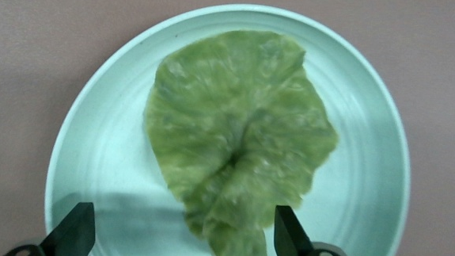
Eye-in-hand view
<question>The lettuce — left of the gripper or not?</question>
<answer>No</answer>
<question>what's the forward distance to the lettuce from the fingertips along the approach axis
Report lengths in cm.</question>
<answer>1.6</answer>
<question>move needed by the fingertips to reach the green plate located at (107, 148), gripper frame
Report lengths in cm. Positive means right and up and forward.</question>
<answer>[-4.2, 3.8, 0.3]</answer>
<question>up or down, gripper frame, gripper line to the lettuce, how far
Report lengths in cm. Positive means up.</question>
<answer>4.0</answer>
